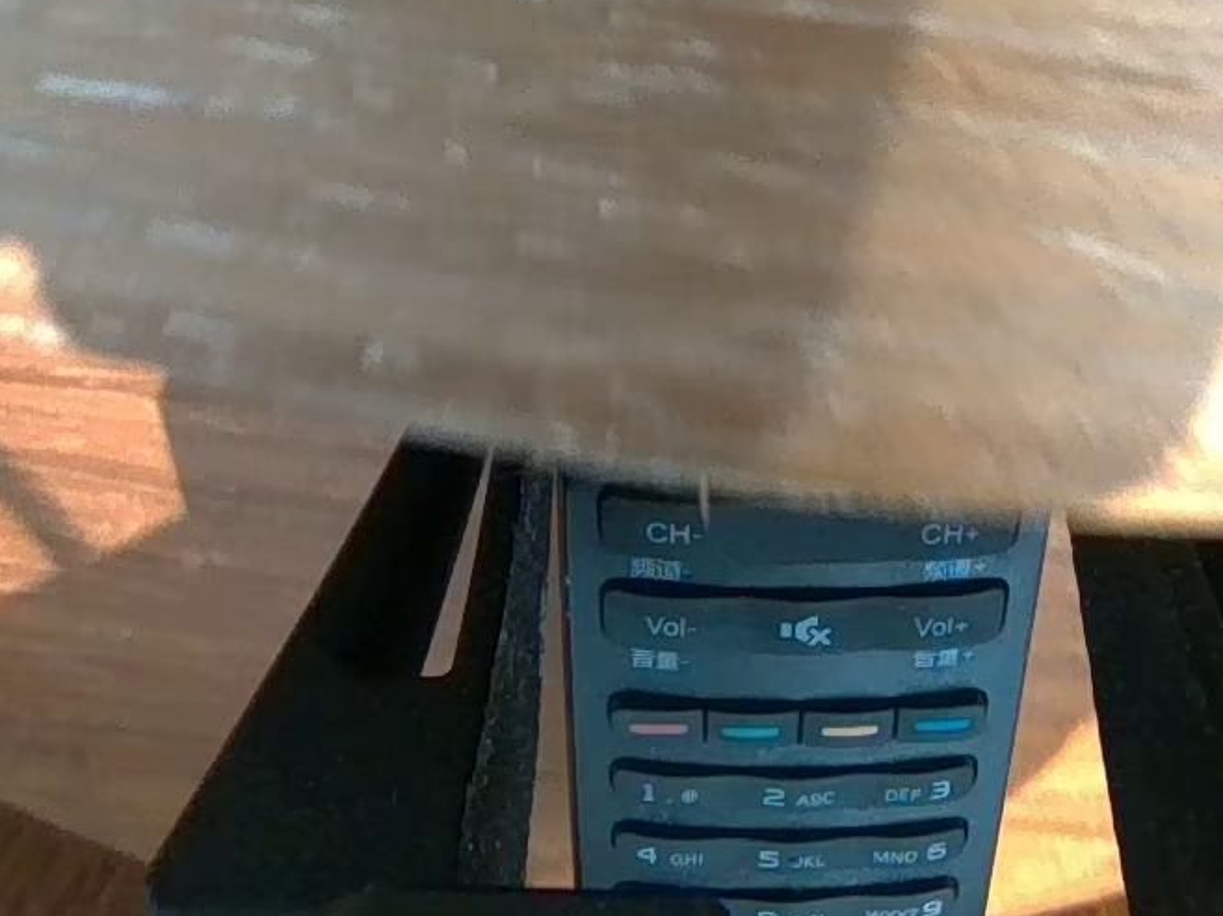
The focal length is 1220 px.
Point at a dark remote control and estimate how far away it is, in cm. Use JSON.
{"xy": [863, 766], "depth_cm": 12.9}
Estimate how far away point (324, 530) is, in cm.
17.0
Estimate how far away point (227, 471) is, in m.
0.166
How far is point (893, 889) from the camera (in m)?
0.135
